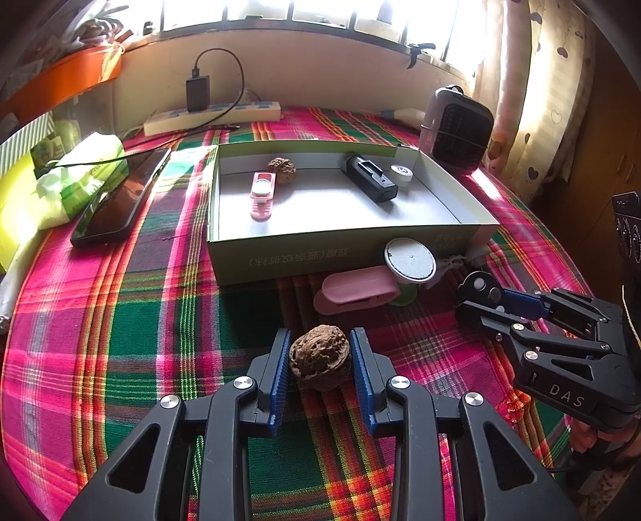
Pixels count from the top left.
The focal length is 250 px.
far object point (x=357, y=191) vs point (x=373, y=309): point (x=357, y=191)
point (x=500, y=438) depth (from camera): 45 millimetres
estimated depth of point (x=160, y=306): 126 millimetres
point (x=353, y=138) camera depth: 354 millimetres
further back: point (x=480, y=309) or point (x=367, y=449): point (x=480, y=309)
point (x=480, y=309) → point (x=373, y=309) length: 69 millimetres
